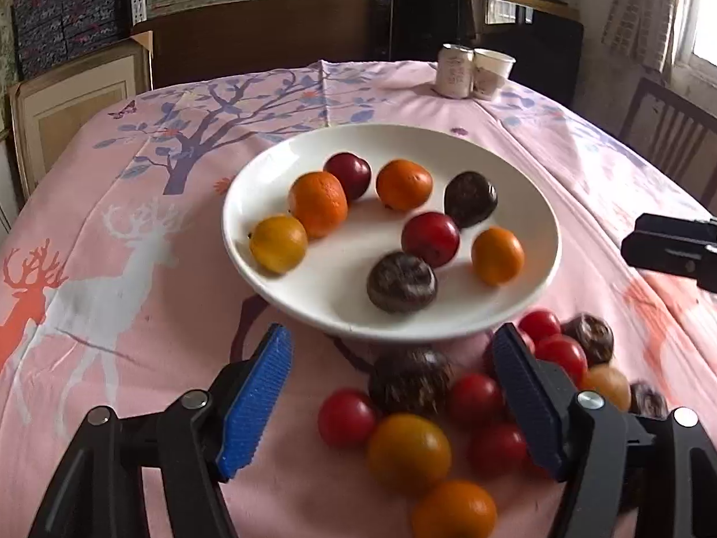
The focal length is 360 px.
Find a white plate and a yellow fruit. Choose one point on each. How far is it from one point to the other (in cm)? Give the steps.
White plate: pixel (325, 291), depth: about 22.4 cm
Yellow fruit: pixel (280, 239), depth: about 21.4 cm
Gap across the image: about 4.3 cm
Depth gap = 22.4 - 21.4 = 1.0 cm
Total distance = sqrt(gap across the image^2 + depth gap^2) = sqrt(4.3^2 + 1.0^2) = 4.4 cm
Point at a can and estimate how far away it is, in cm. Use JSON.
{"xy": [455, 59], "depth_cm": 53.8}
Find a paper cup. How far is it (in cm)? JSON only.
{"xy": [491, 64], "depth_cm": 54.6}
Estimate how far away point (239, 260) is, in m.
0.199
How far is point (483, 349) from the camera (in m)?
0.207
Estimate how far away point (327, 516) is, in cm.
12.4
